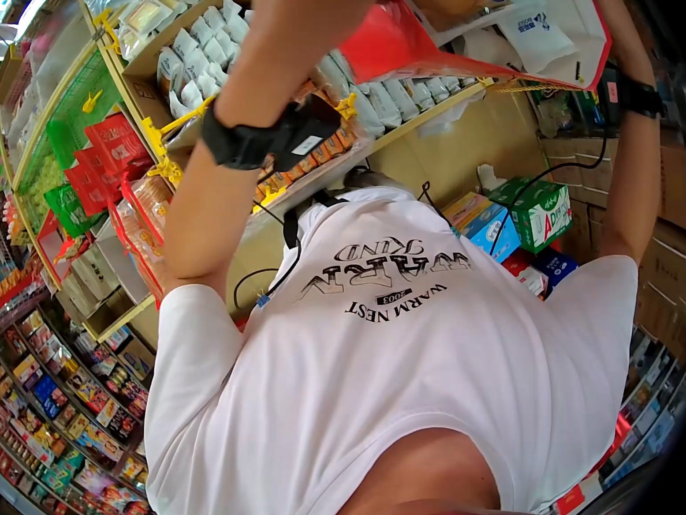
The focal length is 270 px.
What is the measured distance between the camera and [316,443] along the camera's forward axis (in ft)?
0.480

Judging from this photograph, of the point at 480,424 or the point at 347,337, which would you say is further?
the point at 347,337

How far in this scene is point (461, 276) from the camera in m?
0.249

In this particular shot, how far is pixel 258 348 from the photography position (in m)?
0.213

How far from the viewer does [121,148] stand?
513mm

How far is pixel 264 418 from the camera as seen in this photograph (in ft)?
0.523

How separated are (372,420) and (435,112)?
2.114 ft

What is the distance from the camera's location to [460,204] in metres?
1.345

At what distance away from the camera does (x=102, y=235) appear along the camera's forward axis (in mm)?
610

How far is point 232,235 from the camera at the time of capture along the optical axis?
231 millimetres

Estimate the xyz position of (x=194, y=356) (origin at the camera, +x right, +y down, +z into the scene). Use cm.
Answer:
(-12.0, 8.5, 19.0)

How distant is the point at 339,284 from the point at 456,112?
2.359ft

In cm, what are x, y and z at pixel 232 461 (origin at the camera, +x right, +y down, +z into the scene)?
(-7.0, 14.4, 13.7)

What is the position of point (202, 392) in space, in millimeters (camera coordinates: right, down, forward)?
(-108, 111, 177)

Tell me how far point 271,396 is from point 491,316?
0.591ft

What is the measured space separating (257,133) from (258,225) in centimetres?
42.8

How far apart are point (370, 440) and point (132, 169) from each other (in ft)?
2.664

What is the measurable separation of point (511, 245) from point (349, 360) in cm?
122.3

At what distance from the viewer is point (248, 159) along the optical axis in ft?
0.541
